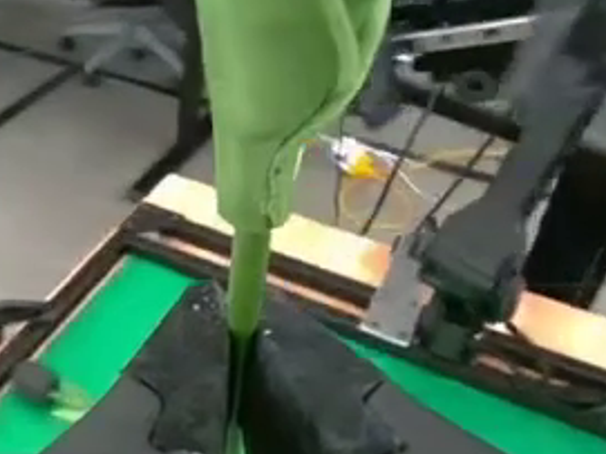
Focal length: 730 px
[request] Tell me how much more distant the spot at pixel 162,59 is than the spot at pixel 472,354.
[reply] 90.7 inches
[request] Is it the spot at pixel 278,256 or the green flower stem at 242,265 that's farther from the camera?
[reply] the spot at pixel 278,256
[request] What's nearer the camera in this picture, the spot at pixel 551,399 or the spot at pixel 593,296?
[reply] the spot at pixel 551,399
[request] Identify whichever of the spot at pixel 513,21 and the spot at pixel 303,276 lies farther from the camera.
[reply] the spot at pixel 303,276
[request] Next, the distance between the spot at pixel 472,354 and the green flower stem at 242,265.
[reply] 28.2 inches
